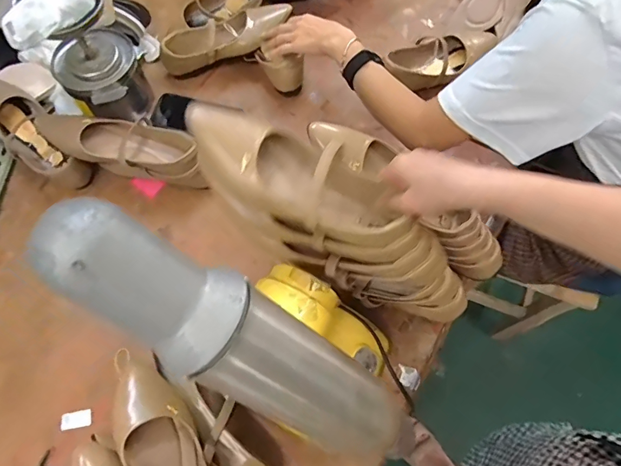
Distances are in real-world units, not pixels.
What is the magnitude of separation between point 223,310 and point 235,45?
696mm

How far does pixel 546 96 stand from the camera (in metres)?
0.512

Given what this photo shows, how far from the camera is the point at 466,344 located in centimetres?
138.0

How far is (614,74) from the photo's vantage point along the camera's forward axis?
47.7cm

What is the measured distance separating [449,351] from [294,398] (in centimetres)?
128.7

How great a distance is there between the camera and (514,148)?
579mm

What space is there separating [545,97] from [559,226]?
0.222 metres

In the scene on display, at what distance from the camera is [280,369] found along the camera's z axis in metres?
0.232

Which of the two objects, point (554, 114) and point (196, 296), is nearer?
point (196, 296)

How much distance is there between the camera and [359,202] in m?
0.479

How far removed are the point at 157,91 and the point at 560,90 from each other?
675mm

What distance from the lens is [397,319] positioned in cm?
65.2

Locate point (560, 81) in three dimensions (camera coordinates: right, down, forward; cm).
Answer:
(29.4, -17.8, 49.6)

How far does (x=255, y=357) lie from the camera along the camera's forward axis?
0.729 feet

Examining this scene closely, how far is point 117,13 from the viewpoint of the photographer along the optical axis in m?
0.786

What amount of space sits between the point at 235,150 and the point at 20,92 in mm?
551

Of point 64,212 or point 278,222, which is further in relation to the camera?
point 278,222

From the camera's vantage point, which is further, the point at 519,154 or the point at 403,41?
the point at 403,41

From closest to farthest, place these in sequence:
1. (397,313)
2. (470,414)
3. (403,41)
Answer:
(397,313) < (403,41) < (470,414)

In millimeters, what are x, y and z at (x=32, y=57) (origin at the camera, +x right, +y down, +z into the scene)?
(-538, -339, 812)

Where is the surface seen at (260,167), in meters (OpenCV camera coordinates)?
(-0.056, -0.074, 0.472)

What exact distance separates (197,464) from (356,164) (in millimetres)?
406

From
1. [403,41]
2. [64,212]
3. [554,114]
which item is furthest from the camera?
[403,41]
